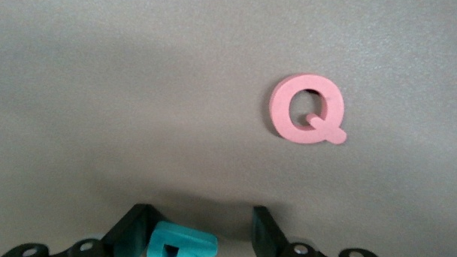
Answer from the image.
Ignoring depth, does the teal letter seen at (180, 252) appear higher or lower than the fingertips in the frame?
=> lower
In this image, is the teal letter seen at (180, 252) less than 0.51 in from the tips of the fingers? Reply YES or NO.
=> NO
